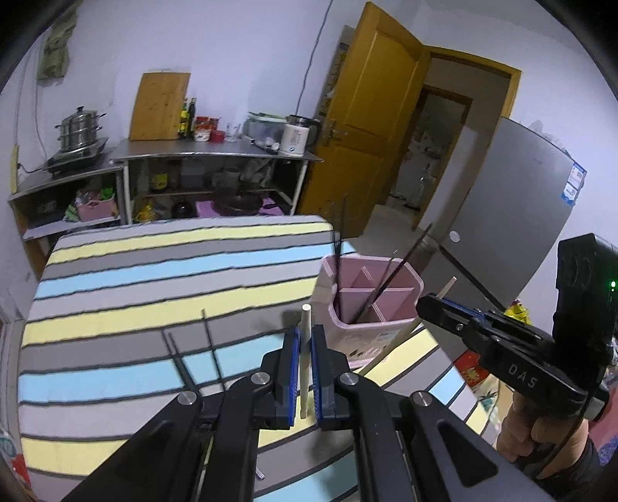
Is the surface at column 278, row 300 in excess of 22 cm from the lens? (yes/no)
yes
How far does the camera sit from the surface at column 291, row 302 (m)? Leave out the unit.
0.417
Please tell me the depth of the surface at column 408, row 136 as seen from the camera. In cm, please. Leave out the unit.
280.1
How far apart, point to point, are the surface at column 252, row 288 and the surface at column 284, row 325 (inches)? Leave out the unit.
3.7
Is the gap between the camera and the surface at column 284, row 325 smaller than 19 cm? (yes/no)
no
